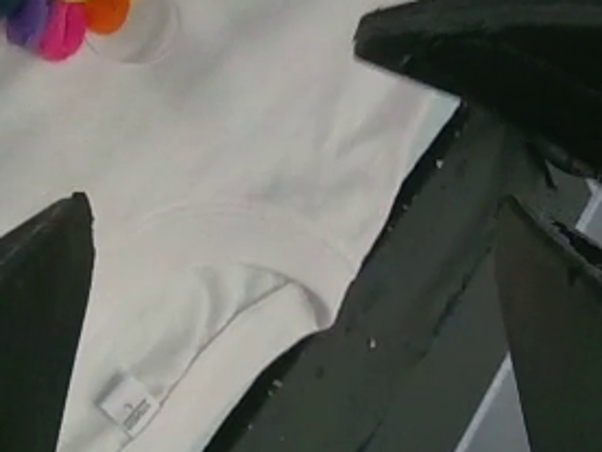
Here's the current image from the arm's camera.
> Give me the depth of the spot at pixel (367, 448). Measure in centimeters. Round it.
Somewhere near 38 cm.
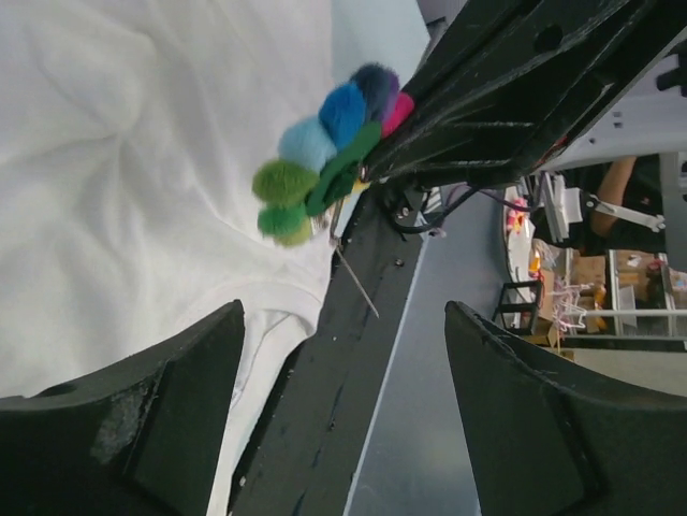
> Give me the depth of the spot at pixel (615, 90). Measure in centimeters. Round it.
Somewhere near 17 cm.
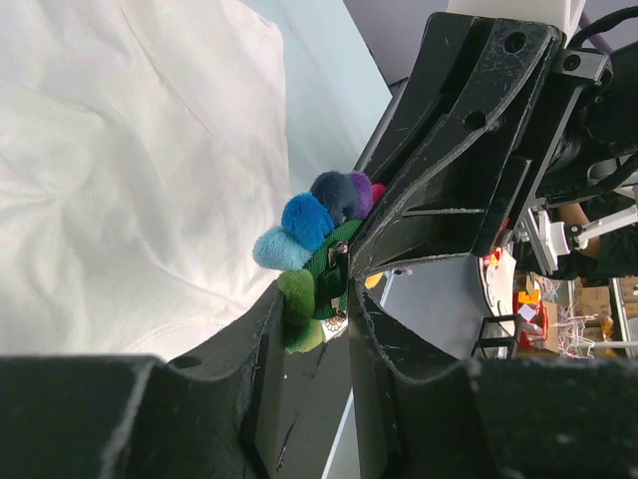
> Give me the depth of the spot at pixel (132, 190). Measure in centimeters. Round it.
Somewhere near 26 cm.
